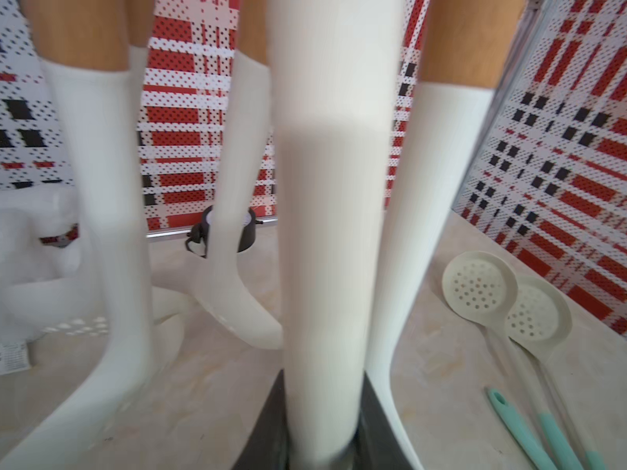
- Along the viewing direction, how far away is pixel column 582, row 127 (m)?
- 0.498m
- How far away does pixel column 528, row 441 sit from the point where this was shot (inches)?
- 11.0in
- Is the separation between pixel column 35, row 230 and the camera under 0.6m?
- yes
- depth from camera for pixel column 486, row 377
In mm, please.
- 344mm
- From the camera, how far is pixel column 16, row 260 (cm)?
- 24.6cm
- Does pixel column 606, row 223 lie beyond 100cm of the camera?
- no
